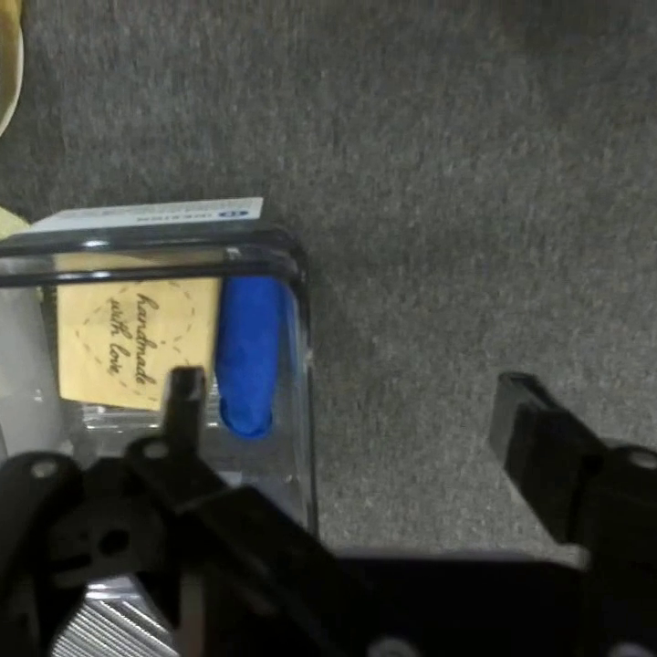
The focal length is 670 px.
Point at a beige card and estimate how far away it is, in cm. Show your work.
Location: (138, 327)
Edges: (59, 348), (214, 342)
Apparent span = √((214 − 59)² + (348 − 342)²) = 155 px
True span ≈ 5.3 cm
Distance = focal length × true span ÷ apparent span = 670 × 5.3 ÷ 155 = 22.9 cm
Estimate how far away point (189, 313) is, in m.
0.21
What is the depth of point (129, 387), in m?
0.23
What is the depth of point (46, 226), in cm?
23.0
